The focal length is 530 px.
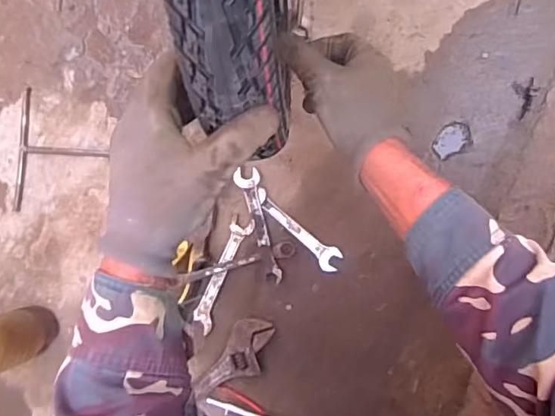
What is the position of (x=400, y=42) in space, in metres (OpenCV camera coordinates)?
(0.160, -0.214, 0.668)

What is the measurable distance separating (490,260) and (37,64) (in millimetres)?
670

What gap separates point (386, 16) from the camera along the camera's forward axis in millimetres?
670

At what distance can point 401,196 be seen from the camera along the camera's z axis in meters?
0.415

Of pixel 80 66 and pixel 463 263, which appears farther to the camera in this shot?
pixel 80 66

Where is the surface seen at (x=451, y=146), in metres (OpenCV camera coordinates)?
(0.222, -0.079, 0.663)

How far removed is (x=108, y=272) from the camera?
0.350 metres

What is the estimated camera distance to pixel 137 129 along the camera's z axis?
353mm

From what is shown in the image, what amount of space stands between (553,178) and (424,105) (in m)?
0.180

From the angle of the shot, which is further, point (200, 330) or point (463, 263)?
point (200, 330)

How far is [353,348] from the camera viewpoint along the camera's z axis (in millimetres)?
702

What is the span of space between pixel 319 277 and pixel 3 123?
507mm

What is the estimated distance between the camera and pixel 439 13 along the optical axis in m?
0.657

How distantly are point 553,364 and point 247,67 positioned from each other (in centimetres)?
26.9

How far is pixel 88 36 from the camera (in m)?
0.742

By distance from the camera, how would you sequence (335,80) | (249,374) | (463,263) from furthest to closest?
(249,374) → (335,80) → (463,263)

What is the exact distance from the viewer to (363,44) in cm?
46.3

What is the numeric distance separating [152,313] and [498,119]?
0.501 m

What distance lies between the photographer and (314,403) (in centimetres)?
71.5

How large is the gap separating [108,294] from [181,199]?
0.077 meters

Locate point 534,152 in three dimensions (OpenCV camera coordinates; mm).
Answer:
(319, -70, 643)

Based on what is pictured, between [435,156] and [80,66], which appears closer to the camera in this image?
[435,156]

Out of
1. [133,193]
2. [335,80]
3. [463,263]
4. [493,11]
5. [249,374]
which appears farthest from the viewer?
[249,374]
